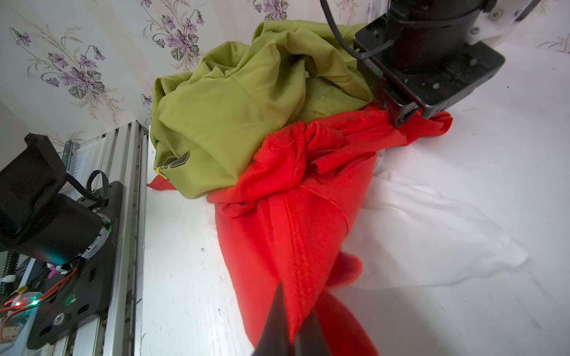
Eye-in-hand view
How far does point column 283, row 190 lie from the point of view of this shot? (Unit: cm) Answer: 17.1 centimetres
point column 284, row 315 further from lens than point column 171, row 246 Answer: no
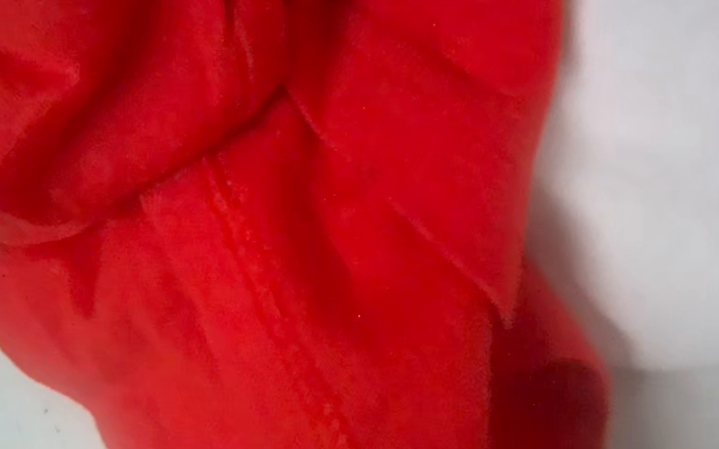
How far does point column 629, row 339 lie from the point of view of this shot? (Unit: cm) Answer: 9.3 centimetres
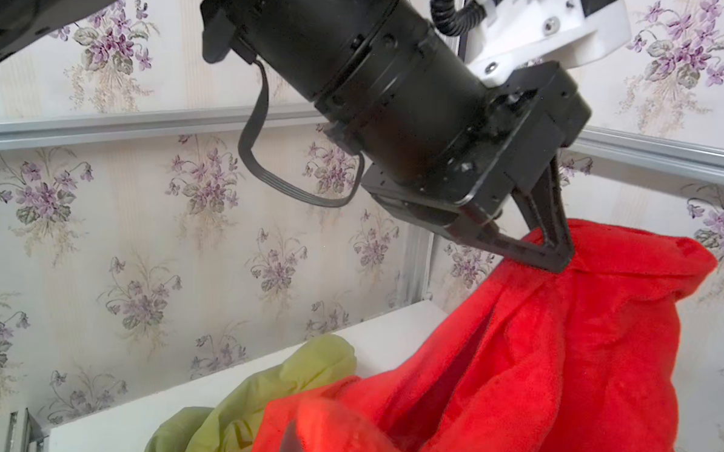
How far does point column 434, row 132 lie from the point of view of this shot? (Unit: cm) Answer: 17.3 centimetres
